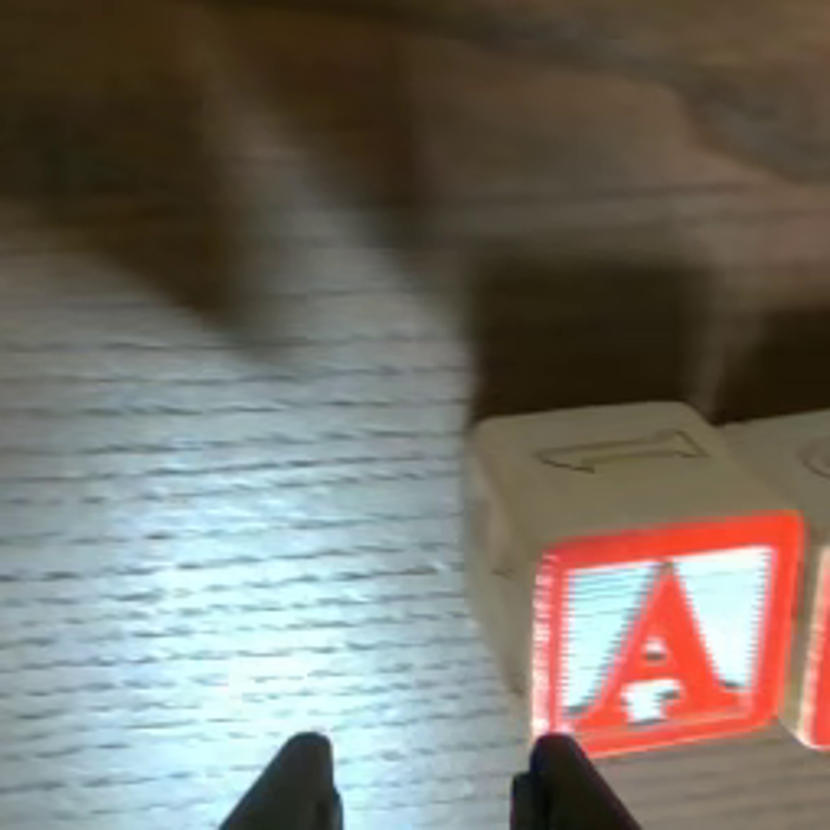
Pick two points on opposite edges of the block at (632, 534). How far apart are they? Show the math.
Physical size ≈ 4.0 cm
Edges: (619, 408), (656, 746)
Apparent size = sqrt((656 - 619)^2 + (746 - 408)^2) = 340 px
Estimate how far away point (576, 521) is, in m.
0.111
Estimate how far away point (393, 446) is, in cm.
13.2
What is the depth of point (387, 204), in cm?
11.9
